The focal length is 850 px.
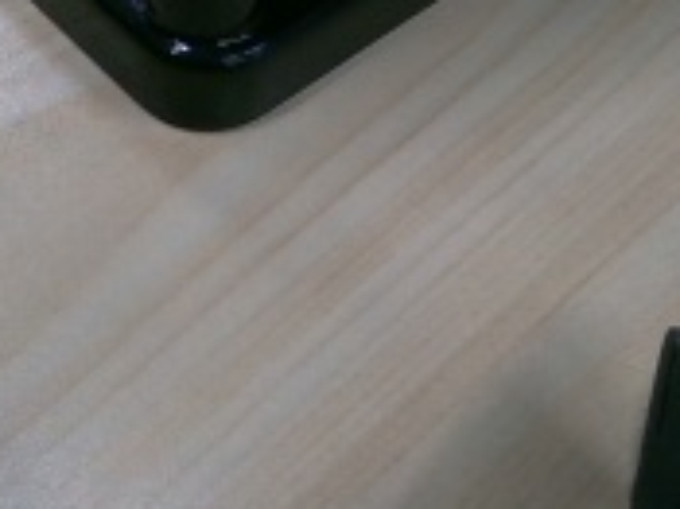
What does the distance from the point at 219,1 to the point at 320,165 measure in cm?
2.7

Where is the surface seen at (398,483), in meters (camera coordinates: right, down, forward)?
(0.007, 0.027, 0.102)

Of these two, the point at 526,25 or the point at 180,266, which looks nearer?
the point at 180,266

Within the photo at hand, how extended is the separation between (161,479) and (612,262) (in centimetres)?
6.8

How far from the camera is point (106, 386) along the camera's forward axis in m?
0.101

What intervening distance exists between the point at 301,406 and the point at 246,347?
0.033 ft

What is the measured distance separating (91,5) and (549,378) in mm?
80

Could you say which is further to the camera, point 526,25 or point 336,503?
point 526,25

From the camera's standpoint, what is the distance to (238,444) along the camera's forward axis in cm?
10.1

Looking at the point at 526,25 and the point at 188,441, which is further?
the point at 526,25

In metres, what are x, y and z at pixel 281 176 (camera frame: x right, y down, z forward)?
(-0.009, -0.011, 0.122)

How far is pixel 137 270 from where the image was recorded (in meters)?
0.110

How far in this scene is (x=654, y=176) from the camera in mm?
133

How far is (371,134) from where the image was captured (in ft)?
0.422

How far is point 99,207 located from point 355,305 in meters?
0.037

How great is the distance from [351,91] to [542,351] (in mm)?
47

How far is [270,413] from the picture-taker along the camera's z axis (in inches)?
4.07

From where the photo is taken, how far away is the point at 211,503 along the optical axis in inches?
3.80

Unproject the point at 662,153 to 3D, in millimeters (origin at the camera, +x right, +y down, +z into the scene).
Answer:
(46, -14, 136)

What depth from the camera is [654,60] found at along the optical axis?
14.6 cm

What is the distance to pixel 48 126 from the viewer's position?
119 millimetres
